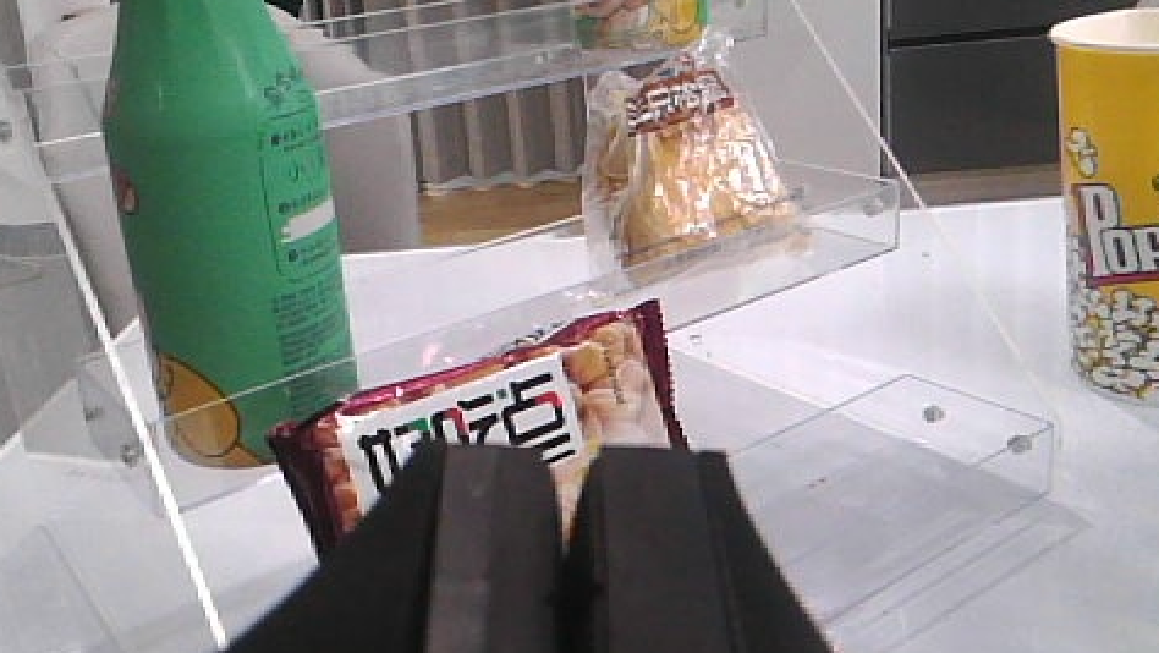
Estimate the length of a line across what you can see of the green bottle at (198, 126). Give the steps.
True size ≈ 6.5 cm
Endpoints: (102, 143), (319, 105)
Size in pixels = sqrt((319 - 102)^2 + (143 - 105)^2) = 220 px
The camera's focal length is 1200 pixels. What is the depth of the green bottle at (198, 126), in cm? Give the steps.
Distance from the camera = focal length * true size / size in pixels = 1200 * 6.5 / 220 = 35.5 cm
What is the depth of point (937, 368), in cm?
65.8
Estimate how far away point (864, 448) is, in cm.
57.6
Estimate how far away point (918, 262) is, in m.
0.822
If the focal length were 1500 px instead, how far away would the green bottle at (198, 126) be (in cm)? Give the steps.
Distance from the camera = focal length * true size / size in pixels = 1500 * 6.5 / 220 = 44.3 cm
